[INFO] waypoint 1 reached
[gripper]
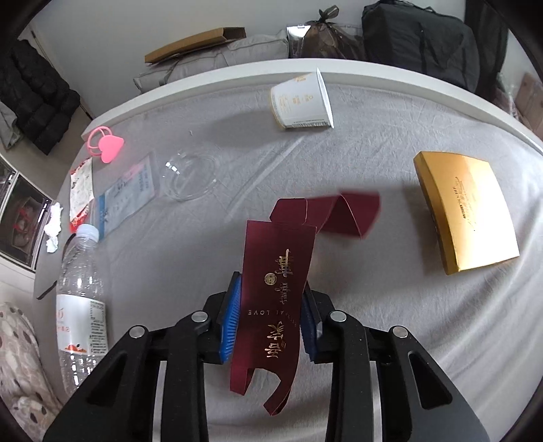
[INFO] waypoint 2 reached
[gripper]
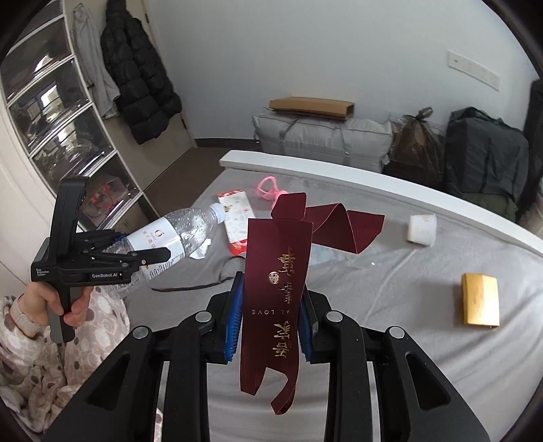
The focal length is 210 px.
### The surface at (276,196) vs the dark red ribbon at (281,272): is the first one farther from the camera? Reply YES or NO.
YES.

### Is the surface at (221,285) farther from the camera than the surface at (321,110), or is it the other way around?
surface at (321,110)

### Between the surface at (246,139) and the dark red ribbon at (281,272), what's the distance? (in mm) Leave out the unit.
1608

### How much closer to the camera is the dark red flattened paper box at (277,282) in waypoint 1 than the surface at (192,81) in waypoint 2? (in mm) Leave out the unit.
1141

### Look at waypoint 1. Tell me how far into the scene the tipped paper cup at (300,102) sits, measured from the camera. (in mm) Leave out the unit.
178

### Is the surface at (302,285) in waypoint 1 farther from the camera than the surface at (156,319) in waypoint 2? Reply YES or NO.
NO.

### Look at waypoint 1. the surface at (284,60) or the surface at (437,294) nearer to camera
surface at (437,294)

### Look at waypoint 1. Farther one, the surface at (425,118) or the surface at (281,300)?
surface at (425,118)

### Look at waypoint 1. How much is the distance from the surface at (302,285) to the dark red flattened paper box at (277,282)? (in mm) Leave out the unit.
14

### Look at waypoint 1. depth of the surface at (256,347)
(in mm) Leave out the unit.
109

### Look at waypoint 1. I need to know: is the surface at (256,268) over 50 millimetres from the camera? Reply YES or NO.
YES.

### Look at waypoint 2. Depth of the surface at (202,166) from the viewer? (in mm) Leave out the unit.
1592

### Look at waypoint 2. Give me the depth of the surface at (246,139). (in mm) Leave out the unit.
1529

